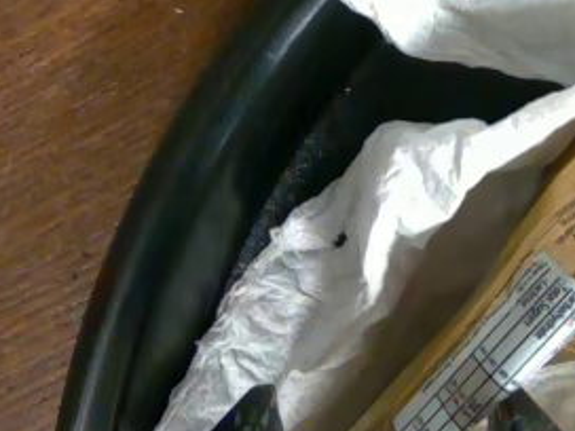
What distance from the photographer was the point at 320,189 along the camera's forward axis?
118 millimetres

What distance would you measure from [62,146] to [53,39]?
1.9 centimetres

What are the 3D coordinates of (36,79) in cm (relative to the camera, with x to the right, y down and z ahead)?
(-4.4, -2.4, 12.8)

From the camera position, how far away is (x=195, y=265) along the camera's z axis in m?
0.116

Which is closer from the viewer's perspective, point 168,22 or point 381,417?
point 381,417

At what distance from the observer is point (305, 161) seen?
11.7 cm

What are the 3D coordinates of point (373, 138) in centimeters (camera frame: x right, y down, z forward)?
(1.3, -1.1, 9.9)

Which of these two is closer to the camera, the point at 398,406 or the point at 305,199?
the point at 398,406

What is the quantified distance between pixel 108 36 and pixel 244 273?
47 mm

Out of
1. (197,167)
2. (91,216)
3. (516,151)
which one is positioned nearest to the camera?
(516,151)

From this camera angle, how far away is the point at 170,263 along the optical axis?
11.2 cm

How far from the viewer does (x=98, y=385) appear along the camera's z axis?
115mm

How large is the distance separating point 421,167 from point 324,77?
0.027 m

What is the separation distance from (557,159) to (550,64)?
0.055ft

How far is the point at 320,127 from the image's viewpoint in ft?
0.376

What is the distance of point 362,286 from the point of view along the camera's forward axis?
99 millimetres

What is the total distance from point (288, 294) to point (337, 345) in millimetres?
16

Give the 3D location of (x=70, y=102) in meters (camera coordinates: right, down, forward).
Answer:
(-0.038, -0.020, 0.128)

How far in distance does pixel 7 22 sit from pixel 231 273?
0.059m

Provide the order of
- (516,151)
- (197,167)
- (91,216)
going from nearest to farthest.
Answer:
(516,151) → (197,167) → (91,216)

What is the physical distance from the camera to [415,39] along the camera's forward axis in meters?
0.095

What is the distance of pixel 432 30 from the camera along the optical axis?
0.095 meters

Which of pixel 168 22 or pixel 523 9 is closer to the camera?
pixel 523 9
